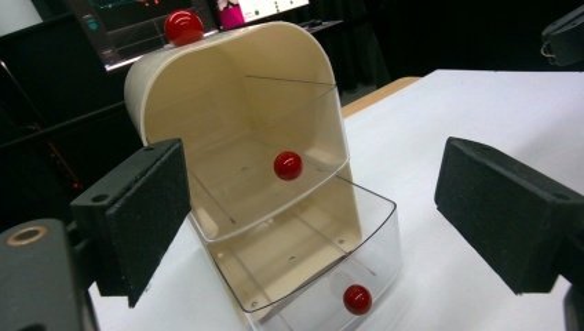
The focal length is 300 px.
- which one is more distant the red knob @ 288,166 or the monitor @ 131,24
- The monitor
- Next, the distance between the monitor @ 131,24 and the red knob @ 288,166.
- About 1.633 m
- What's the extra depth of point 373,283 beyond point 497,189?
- About 0.139 m
